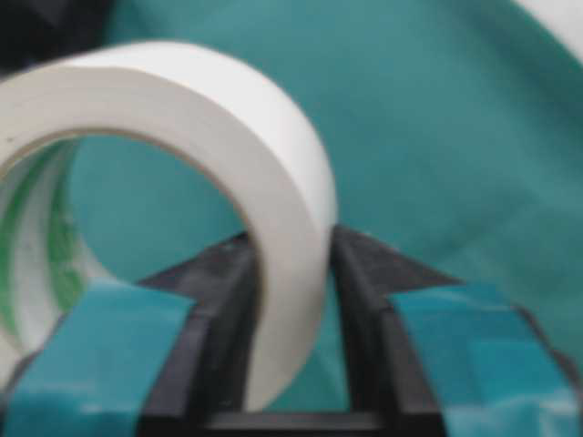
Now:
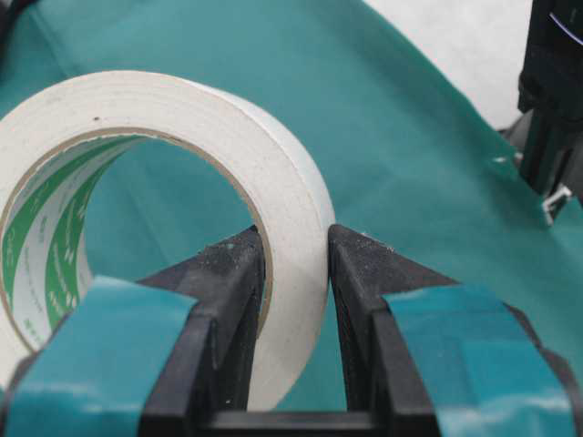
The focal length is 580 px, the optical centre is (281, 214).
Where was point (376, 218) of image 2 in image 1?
[479, 253]
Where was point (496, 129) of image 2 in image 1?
out of view
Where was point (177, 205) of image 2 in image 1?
hidden
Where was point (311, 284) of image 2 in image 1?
moved
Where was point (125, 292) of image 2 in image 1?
on the gripper
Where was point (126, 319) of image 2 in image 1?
on the gripper
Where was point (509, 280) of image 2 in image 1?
out of view
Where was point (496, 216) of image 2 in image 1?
out of view
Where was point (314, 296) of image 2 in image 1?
moved
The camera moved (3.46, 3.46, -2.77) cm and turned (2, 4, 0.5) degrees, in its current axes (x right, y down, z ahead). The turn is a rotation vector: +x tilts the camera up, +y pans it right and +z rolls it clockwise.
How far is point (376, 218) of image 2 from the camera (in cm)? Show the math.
Same point in image 1: (479, 253)
Lens distortion: small
Corrected for the turn = (479, 253) rotated by (-2, -4, -0.5) degrees = (436, 271)
Shift in x = 436 − 376 = 60 px
Pixels from centre = 436 − 281 = 155 px
Depth = (focal length × move right − pixels from centre × move ahead) / shift = (580 × 3.46 − 155 × (-2.77)) / 60 = (2006.8 − (-429.35)) / 60 = 2436.15 / 60 = 40.6 cm
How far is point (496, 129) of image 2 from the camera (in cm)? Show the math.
Same point in image 1: out of view, so can't triangulate
Estimated depth ≈ 41.0 cm
